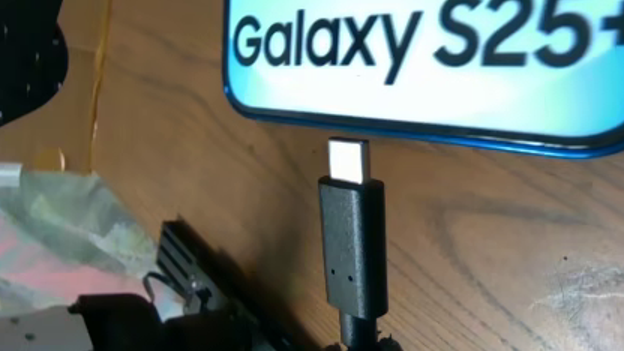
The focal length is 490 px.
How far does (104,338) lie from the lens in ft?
1.194

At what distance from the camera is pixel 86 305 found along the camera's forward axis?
0.377 meters

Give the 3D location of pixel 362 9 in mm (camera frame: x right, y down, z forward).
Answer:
(7, -22, 67)

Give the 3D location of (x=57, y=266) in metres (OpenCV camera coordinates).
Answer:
(-0.468, 0.169, 0.925)

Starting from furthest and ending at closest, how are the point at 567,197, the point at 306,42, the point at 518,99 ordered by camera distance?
the point at 567,197 → the point at 306,42 → the point at 518,99

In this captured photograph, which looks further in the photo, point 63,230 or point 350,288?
point 63,230

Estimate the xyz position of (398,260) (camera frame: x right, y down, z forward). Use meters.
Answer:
(0.061, 0.060, 0.337)

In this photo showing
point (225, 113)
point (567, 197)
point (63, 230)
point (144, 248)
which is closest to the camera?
point (567, 197)

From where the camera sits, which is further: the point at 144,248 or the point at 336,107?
the point at 144,248

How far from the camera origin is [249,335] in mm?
435

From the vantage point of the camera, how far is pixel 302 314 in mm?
419

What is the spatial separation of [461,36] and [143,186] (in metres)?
0.679

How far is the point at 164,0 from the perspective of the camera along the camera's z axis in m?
0.635

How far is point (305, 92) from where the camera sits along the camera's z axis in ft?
0.251

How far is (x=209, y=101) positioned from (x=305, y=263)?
0.747ft

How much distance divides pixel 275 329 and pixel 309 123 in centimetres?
38.5

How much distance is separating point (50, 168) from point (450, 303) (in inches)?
29.72

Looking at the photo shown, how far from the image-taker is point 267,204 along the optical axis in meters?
0.459

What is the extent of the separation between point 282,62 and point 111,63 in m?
0.778

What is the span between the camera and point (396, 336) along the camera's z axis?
1.100ft

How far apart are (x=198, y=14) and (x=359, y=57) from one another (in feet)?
1.761

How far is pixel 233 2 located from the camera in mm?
88

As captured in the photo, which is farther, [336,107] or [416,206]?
[416,206]
